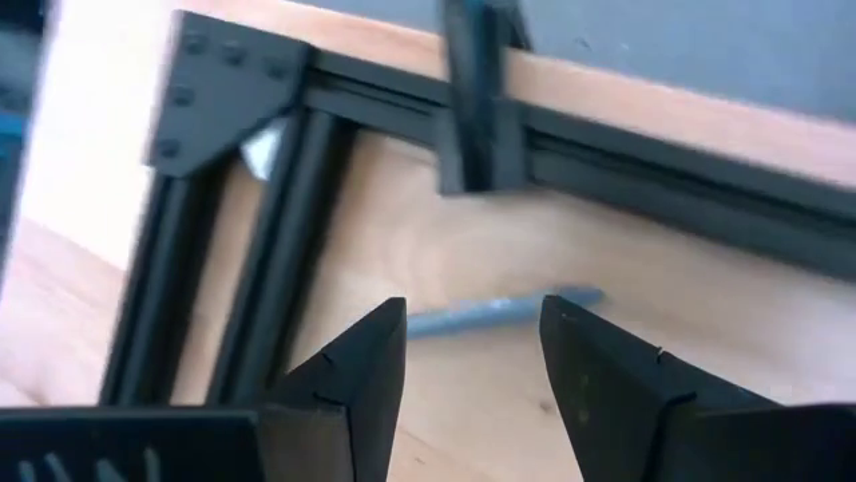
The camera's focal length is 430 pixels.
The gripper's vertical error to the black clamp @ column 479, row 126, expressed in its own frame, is 5 cm up.
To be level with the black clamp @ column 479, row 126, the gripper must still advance 2 cm.
